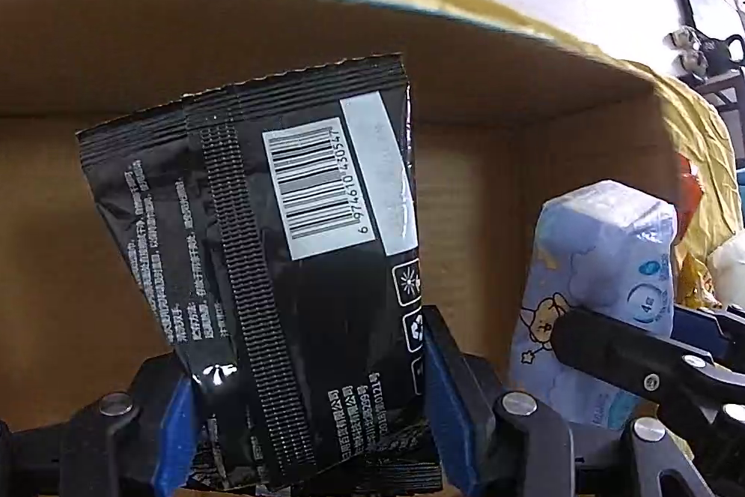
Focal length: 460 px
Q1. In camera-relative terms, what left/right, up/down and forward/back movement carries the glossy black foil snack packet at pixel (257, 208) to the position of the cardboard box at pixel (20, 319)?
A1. left by 11 centimetres, down by 5 centimetres, forward by 7 centimetres

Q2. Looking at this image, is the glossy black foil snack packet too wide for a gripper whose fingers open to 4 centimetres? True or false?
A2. true

